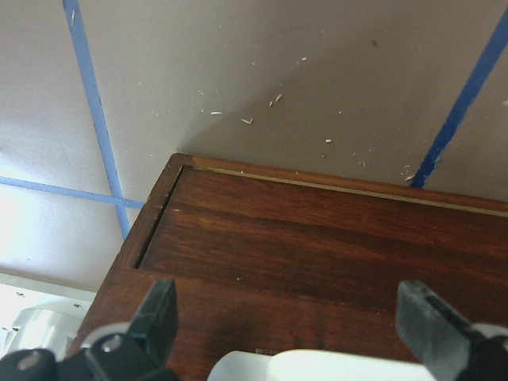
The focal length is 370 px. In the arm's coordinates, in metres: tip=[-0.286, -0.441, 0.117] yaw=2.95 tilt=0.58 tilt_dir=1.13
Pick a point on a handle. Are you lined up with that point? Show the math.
Handle: at (333, 367)
Going straight down, the gripper lands at: (309, 121)
Offset right in the picture ≈ 0.025 m
Offset up in the picture ≈ -0.052 m
Picture right, in the arm's axes = (cos(yaw), sin(yaw)) = (cos(2.95), sin(2.95)) = (-0.982, 0.190)
Picture up, in the arm's axes = (-sin(yaw), cos(yaw)) = (-0.190, -0.982)
Move = offset right * picture right + offset up * picture up = 0.025 * (-0.982, 0.190) + (-0.052) * (-0.190, -0.982) = (-0.015, 0.056) m
Goal = tip + move = (-0.286, -0.441) + (-0.015, 0.056) = (-0.301, -0.385) m
Distance to move = sqrt((-0.015)^2 + 0.056^2) = 0.058 m
Lined up (within 0.02 m)? 0.058 >= 0.02, so no
